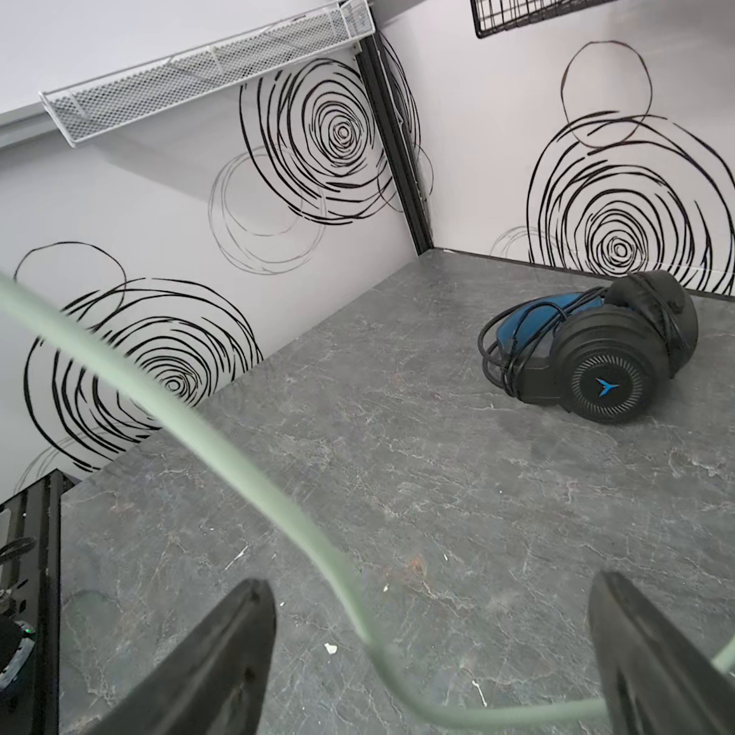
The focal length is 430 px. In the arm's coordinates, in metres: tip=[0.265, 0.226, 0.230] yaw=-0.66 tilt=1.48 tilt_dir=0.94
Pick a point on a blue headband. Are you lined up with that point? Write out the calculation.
Blue headband: pixel (594, 352)
Spot straight below the gripper: below the picture
Gap right in the picture ≈ 0.110 m
Gap up in the picture ≈ 0.247 m
Picture right, in the arm's axes = (cos(yaw), sin(yaw)) = (cos(-0.66), sin(-0.66)) = (0.790, -0.613)
Picture up, in the arm's axes = (-sin(yaw), cos(yaw)) = (0.613, 0.790)
Move = gap right · picture right + gap up · picture up = 0.110 · (0.790, -0.613) + 0.247 · (0.613, 0.790) = (0.238, 0.128) m
Target = tip + move = (0.265, 0.226) + (0.238, 0.128) = (0.503, 0.354) m
Length of the move = √(0.238² + 0.128²) = 0.270 m
Lined up (within 0.02 m)? 0.270 ≥ 0.02, so no
